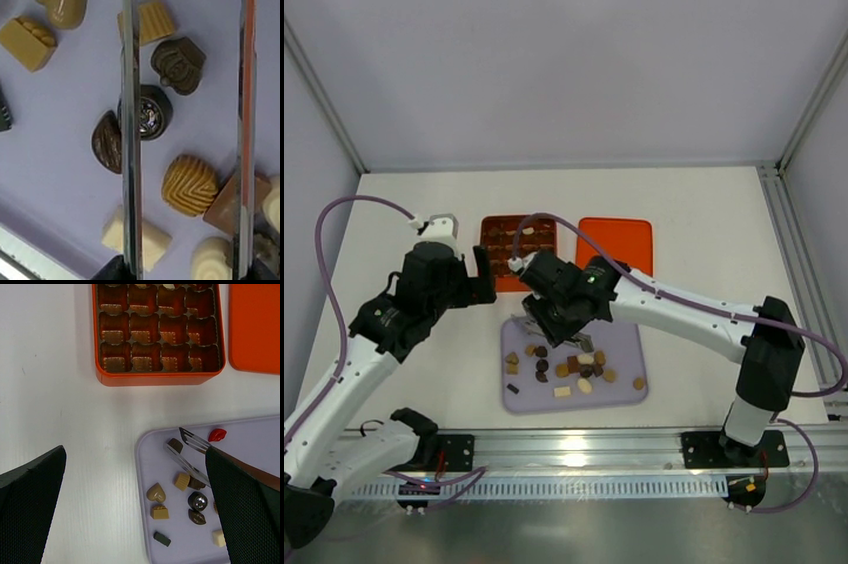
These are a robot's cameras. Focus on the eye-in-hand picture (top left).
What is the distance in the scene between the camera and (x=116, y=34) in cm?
25.7

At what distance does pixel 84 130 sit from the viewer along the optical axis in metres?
0.276

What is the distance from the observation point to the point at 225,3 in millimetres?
244

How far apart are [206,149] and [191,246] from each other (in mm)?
59

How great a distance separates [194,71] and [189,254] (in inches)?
4.27

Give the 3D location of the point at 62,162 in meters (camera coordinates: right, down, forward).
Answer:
(-0.042, 0.013, 0.284)

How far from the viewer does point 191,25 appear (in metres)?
0.249

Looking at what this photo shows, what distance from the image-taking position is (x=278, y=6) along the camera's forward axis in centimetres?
23.9

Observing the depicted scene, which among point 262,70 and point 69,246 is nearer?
point 262,70

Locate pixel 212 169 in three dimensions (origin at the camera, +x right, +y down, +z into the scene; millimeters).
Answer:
(38, 16, 265)

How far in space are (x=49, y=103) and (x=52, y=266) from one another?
10.3cm

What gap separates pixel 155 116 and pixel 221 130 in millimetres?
36

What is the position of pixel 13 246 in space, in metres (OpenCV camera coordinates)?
(-0.077, 0.065, 0.312)

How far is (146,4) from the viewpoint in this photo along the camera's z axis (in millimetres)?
242

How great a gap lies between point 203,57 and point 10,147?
0.117 meters

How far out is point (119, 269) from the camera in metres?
0.135

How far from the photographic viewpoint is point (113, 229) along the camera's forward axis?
27.6cm

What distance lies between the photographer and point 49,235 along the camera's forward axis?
299mm
